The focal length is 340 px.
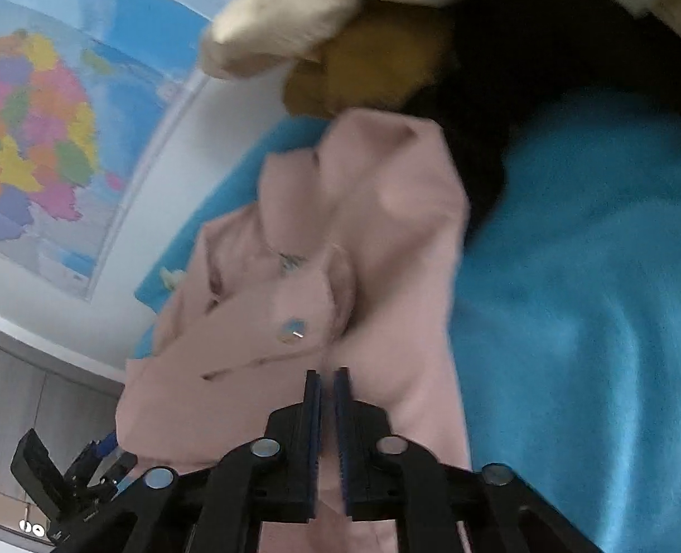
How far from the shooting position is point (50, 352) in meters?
1.03

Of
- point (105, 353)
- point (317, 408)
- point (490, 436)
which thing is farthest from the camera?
point (105, 353)

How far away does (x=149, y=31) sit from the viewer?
0.780 ft

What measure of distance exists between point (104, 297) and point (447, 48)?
2.814 feet

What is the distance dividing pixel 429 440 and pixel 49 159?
0.56 m

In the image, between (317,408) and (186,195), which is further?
(186,195)

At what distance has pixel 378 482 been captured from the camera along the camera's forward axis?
0.07 meters

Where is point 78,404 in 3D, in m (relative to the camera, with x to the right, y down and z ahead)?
(-1.151, 0.555, 1.113)

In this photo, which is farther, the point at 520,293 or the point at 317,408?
the point at 520,293

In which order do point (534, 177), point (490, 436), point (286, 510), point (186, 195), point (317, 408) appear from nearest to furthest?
point (286, 510)
point (317, 408)
point (490, 436)
point (534, 177)
point (186, 195)

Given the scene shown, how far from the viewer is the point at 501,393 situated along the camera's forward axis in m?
0.13

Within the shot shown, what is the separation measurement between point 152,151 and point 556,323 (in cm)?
45.1

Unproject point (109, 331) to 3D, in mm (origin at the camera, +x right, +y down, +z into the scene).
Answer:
(-710, 161, 875)

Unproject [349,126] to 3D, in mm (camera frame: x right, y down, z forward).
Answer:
(6, -88, 188)

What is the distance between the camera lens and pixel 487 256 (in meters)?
0.16

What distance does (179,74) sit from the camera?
28.9cm

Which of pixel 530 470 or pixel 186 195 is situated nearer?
pixel 530 470

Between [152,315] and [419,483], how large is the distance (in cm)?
84.9

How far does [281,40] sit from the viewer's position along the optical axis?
15.9 centimetres

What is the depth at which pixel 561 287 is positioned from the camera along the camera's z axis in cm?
12.7

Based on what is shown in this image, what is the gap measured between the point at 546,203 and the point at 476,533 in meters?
0.15

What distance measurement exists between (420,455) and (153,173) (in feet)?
1.53

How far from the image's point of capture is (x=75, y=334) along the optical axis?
35.96 inches
